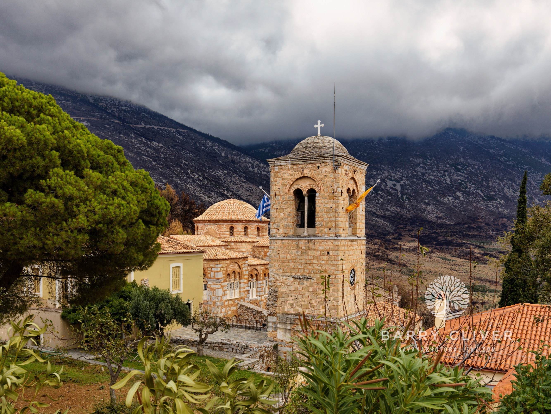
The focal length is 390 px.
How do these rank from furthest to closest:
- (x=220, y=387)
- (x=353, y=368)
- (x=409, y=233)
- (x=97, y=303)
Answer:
(x=409, y=233), (x=97, y=303), (x=353, y=368), (x=220, y=387)

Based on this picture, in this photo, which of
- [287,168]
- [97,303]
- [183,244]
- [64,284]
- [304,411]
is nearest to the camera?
[304,411]

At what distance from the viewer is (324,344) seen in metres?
2.72

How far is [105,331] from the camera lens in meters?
9.32

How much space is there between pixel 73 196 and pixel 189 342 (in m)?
11.5

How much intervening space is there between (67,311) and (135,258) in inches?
333

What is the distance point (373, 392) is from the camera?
240 centimetres

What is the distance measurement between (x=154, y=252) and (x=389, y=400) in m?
9.84

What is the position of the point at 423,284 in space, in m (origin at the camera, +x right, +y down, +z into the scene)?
(2.16, 1.13, 5.73)

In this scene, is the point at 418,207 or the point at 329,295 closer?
the point at 329,295

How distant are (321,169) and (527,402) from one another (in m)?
13.0

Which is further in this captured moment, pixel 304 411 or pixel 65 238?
pixel 65 238

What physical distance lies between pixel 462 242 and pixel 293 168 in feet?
176

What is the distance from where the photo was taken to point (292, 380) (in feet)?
29.5

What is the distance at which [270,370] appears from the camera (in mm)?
15382

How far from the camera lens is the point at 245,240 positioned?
30220mm

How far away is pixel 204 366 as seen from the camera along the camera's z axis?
13.4 metres

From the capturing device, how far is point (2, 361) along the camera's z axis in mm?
2432

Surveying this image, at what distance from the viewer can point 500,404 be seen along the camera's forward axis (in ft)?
18.9

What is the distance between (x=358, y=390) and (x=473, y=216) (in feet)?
271

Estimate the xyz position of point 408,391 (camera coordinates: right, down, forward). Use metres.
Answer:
(0.74, 1.03, 2.17)

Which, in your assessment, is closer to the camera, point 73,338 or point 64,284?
point 64,284

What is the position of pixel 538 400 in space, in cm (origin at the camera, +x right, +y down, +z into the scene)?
(211, 155, 317)
